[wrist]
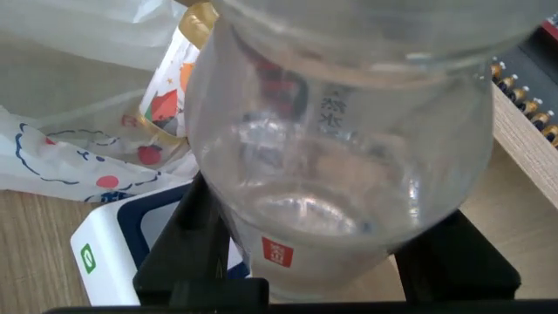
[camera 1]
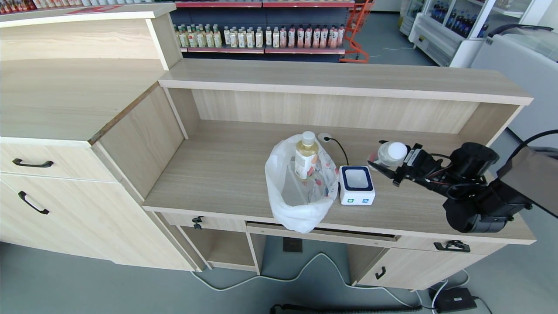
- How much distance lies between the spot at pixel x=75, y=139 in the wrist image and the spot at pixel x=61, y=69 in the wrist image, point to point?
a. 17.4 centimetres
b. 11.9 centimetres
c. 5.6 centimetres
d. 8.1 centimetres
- d
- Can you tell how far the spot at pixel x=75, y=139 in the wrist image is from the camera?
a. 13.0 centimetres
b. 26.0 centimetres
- b
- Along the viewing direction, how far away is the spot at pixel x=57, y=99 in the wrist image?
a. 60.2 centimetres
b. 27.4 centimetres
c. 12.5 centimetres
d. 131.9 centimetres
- b
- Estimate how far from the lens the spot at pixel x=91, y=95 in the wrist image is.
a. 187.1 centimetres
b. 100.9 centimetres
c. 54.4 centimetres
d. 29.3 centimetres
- d
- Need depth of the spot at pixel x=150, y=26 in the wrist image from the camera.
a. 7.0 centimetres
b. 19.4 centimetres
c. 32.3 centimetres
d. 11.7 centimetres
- c
